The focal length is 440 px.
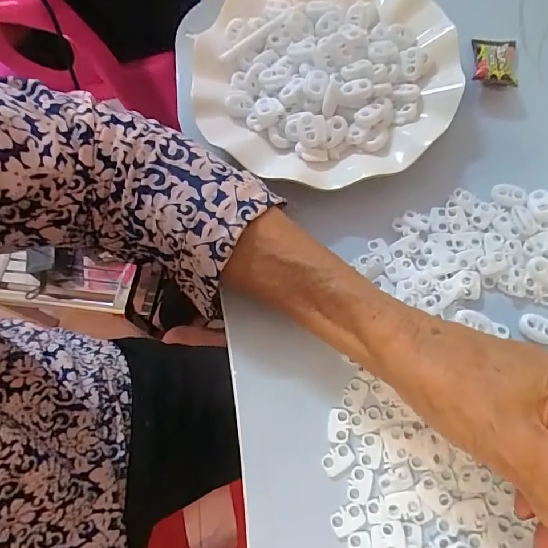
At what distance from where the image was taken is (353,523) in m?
0.228

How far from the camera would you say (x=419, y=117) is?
0.294m

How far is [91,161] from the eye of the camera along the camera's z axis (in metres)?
0.253

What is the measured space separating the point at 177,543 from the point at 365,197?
1.542ft

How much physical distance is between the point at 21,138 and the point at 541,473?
0.911ft

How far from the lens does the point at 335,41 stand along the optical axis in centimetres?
30.3

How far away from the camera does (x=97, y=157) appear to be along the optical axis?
25.5 cm

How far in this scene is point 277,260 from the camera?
23.1cm

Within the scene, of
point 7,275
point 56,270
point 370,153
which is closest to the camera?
point 370,153

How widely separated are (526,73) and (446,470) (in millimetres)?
286

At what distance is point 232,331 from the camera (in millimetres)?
268

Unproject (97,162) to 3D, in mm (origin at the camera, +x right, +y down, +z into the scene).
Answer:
(-98, -63, 254)

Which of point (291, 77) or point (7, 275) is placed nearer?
point (291, 77)

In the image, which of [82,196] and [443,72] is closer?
[82,196]

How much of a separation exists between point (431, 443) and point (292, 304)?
0.108 meters

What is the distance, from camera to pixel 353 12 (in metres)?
0.321

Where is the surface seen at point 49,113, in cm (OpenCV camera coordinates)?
(-12.1, -8.7, 24.8)

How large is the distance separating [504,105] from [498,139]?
0.031 m

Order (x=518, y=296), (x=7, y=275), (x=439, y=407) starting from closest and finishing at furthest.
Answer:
(x=439, y=407), (x=518, y=296), (x=7, y=275)

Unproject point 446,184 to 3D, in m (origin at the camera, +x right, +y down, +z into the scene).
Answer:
(0.115, -0.060, 0.286)

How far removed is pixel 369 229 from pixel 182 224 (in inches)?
4.71

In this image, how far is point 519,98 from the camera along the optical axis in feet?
1.035

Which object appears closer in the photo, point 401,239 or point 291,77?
point 401,239
